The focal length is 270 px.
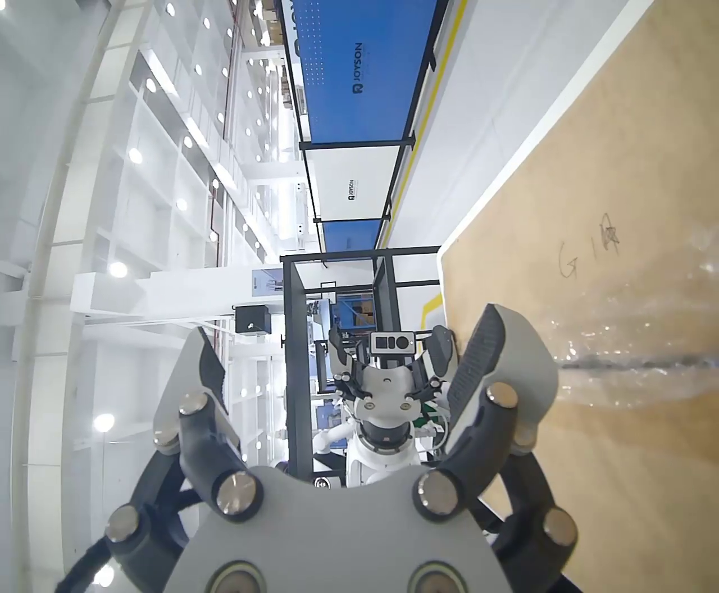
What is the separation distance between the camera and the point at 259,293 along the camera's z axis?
146.57 inches

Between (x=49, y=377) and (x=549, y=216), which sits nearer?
(x=549, y=216)

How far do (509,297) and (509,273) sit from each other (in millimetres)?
16

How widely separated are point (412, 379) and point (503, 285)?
0.537 ft

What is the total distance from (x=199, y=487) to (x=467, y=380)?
0.080 metres

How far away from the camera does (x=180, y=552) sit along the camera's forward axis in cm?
6.2

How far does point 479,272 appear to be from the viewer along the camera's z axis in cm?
22.3

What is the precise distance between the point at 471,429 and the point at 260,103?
22.918ft

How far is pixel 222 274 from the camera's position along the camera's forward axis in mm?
3693

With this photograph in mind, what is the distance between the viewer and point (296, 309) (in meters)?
0.915

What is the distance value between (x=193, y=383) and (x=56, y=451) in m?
3.776

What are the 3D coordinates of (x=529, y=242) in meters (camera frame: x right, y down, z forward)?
(0.107, -0.035, 0.160)

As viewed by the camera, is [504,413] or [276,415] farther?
[276,415]

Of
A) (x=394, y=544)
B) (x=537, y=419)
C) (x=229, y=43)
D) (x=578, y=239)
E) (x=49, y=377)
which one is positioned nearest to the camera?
(x=394, y=544)

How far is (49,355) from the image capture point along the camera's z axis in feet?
8.060

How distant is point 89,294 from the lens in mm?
2567

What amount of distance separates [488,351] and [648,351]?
72mm

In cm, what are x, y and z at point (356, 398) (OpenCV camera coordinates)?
(0.4, 11.1, 30.8)

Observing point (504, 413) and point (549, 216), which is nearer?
point (504, 413)

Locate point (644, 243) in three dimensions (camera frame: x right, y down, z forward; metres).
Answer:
(0.111, -0.022, 0.095)

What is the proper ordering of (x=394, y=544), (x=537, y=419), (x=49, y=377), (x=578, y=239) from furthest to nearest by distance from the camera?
(x=49, y=377) → (x=578, y=239) → (x=537, y=419) → (x=394, y=544)

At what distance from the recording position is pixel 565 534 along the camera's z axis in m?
0.061

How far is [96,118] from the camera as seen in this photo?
2.708m
